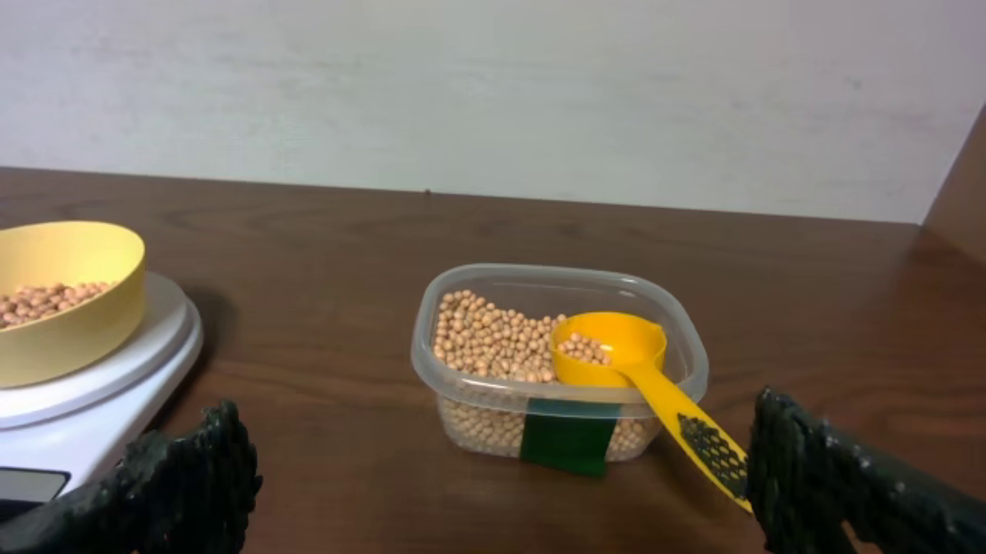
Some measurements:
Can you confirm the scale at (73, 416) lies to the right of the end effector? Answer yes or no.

No.

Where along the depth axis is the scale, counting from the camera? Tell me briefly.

The camera is 10.5 in from the scale.

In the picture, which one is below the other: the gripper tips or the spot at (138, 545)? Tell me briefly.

In the picture, the spot at (138, 545) is below the gripper tips.

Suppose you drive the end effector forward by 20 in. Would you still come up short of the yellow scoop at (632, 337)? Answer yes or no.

No.

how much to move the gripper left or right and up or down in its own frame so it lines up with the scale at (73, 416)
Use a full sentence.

The gripper should go 8.8 in to the left and 4.3 in down.

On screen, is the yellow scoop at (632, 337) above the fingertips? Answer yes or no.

Yes.

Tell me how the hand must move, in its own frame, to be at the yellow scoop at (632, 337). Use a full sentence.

Shift 3.3 in to the right, 3.4 in down and 7.2 in forward.

